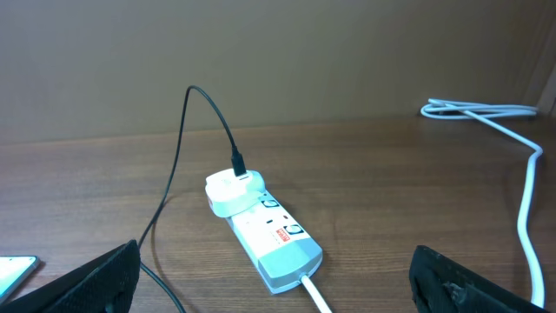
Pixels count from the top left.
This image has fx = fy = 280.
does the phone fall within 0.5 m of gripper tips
yes
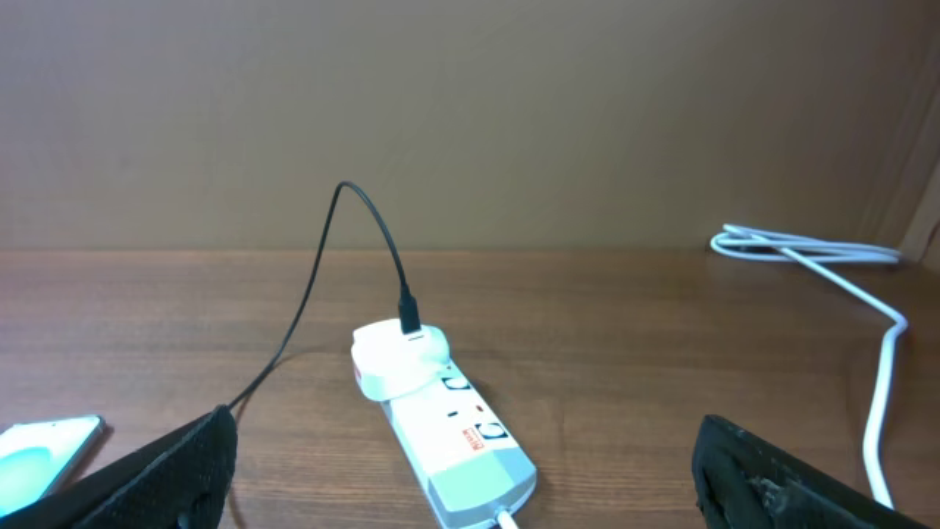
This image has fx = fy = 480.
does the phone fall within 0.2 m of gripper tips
no
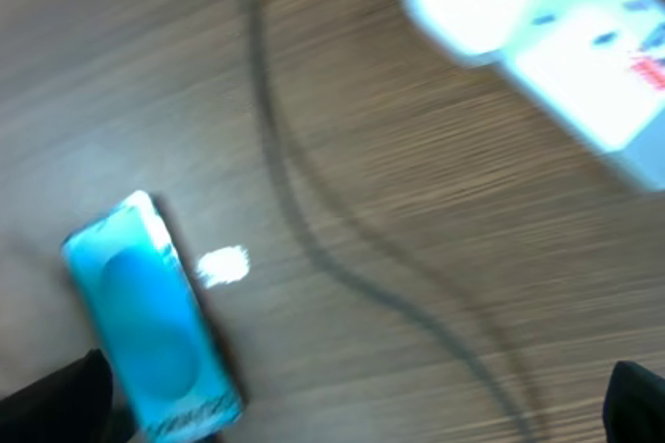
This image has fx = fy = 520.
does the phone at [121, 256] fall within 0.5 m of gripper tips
yes
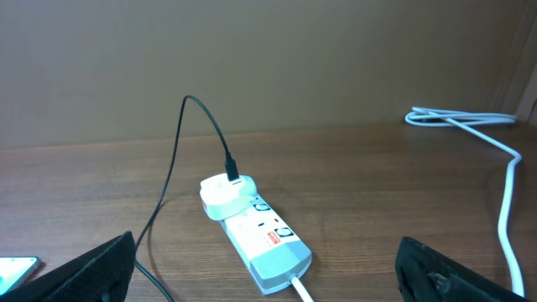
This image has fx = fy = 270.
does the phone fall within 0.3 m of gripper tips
no
